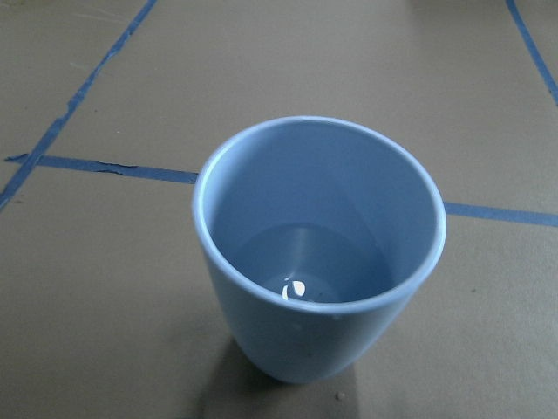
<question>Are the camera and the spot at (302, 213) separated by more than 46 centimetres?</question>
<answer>No.</answer>
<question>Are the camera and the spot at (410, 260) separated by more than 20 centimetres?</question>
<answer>No.</answer>
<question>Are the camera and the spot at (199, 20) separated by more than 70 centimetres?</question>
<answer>No.</answer>
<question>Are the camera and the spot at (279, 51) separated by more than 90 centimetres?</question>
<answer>No.</answer>
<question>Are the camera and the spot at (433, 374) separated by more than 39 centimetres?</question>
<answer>No.</answer>
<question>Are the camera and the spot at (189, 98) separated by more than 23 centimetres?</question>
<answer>Yes.</answer>
